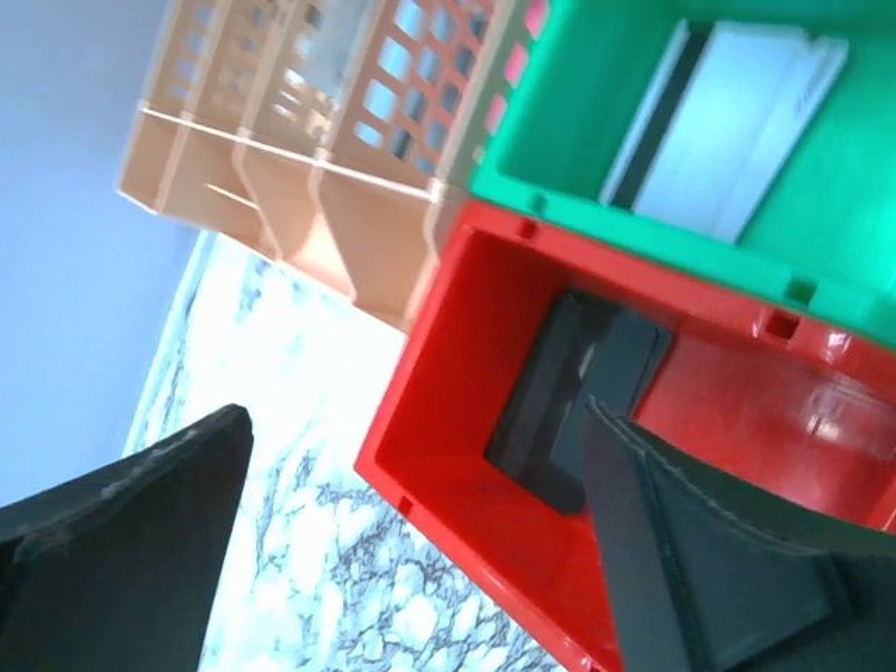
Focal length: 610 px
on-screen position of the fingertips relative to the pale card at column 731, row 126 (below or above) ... Below.
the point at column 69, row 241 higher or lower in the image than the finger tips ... Higher.
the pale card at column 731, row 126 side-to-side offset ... 12cm right.
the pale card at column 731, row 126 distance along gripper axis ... 14cm.
